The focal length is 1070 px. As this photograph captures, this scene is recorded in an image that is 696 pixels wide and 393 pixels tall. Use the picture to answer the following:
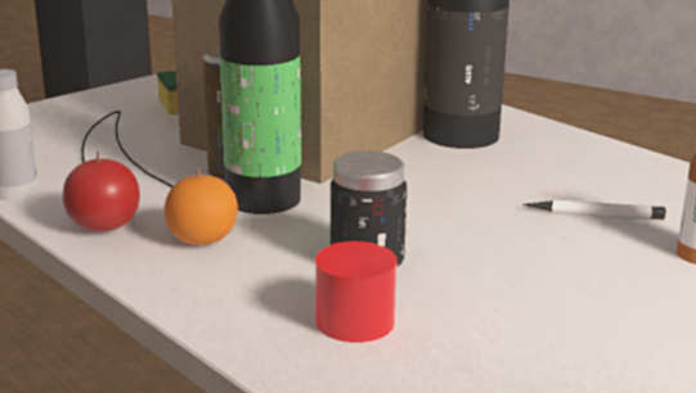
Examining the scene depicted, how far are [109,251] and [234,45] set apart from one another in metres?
0.220

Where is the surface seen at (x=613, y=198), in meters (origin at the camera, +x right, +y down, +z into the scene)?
(0.265, 0.002, 1.089)

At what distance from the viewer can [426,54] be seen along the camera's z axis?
3.979 feet

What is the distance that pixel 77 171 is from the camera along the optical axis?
0.980 m

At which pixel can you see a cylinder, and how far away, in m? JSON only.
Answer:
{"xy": [355, 292], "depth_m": 0.810}

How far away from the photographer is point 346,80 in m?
1.110

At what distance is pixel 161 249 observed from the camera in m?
0.972

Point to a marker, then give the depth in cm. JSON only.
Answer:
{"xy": [601, 209], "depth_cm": 104.2}

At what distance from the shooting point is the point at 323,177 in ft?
3.668

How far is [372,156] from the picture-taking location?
930 millimetres

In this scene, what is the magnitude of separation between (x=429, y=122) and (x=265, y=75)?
292 millimetres

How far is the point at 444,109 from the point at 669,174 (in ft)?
0.815

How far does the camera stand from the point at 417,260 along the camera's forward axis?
3.146ft

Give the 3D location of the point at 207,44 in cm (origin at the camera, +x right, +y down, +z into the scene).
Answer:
(-15.0, -16.3, 114.6)

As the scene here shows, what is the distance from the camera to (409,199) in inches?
42.59
